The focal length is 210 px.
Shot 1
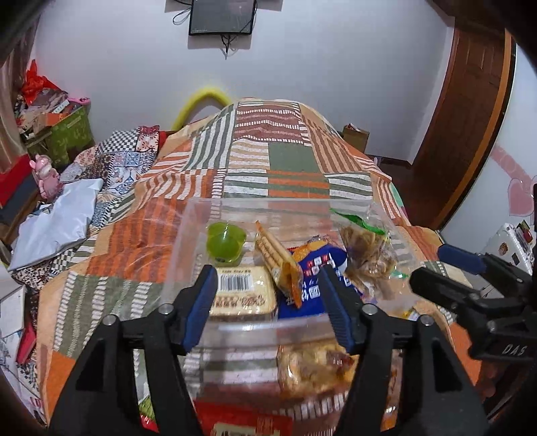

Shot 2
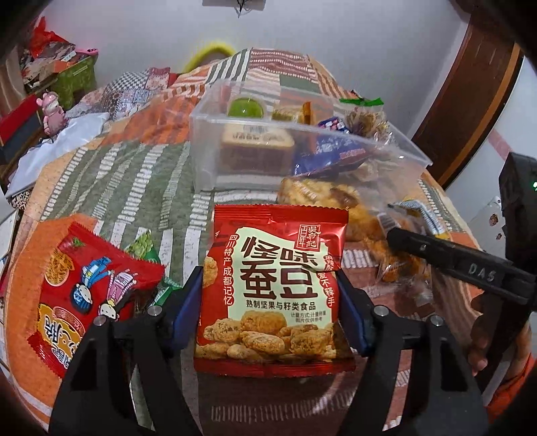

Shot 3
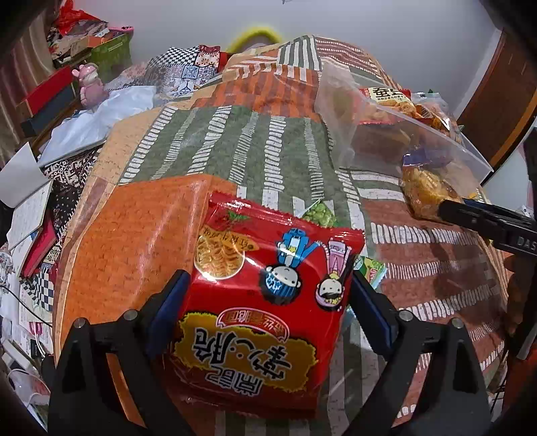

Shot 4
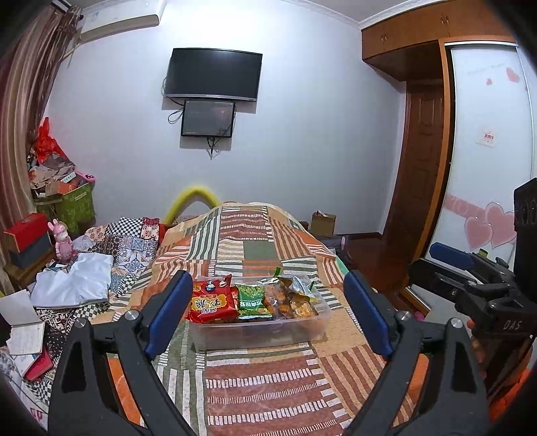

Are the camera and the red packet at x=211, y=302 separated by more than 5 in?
Yep.
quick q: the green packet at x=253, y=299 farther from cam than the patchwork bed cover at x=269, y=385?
Yep.
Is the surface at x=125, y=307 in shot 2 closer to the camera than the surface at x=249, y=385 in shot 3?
Nope.
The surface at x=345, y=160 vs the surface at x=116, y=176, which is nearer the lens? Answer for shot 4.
The surface at x=116, y=176.
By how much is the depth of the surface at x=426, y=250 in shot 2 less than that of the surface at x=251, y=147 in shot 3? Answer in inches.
2.3 in.
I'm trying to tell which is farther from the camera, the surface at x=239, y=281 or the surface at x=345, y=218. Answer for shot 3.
The surface at x=345, y=218.
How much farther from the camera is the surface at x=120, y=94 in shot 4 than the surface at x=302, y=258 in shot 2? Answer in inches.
40.1 in.
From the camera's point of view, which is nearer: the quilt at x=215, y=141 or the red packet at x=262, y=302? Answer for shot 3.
The red packet.
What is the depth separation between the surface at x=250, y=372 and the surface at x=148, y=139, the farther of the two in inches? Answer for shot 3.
4.3 in.
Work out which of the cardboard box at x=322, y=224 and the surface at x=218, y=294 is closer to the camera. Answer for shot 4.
The surface at x=218, y=294.
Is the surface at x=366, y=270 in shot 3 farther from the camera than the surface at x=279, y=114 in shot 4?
Nope.
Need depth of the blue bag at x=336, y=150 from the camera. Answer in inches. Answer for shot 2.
6.5 in.
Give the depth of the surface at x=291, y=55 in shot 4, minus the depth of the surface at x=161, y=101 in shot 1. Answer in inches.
9.8 in.
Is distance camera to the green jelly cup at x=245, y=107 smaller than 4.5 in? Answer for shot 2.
Nope.
